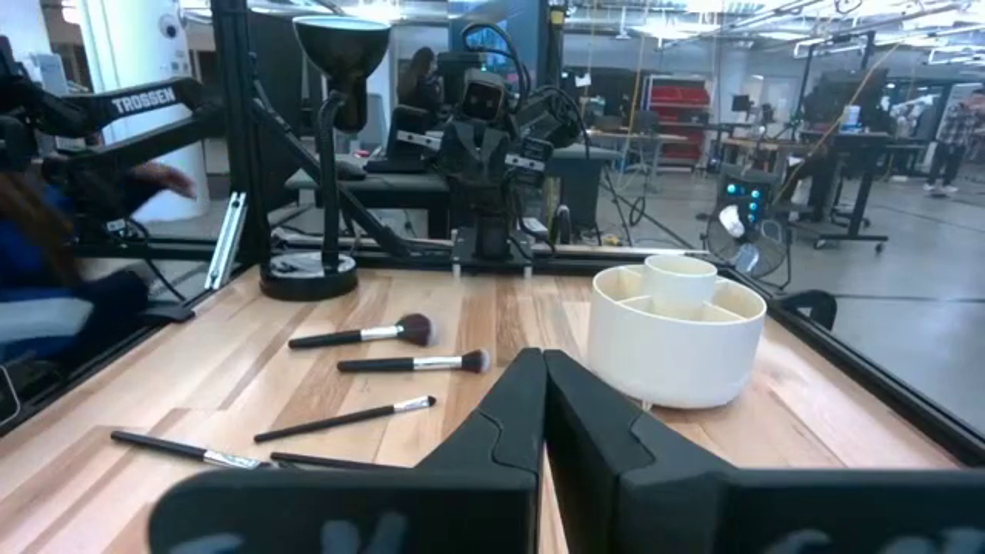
Compute the distance along the gripper's forward axis from the finger tips to the brush seen at (416,330). Answer: 0.376 m
how much to nudge the hand left or right for the slim dark handle seen at (343,337) Answer: 0.167 m to the left
How far past the fingertips, in the pointing direction, is the slim dark handle seen at (343,337)? Answer: 0.364 m
Left or right: which way must the jaws travel to line up with the brush seen at (416,330)? Answer: left
